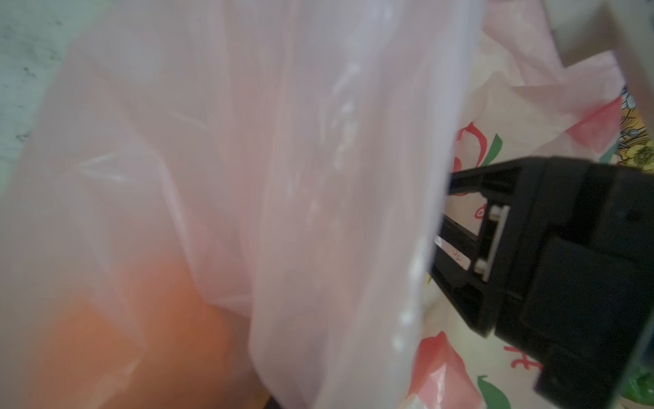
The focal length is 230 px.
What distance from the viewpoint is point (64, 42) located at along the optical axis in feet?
0.343

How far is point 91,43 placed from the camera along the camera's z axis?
4.33 inches

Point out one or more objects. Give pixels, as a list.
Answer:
- plastic bag [248,176]

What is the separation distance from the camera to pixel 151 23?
0.128 m
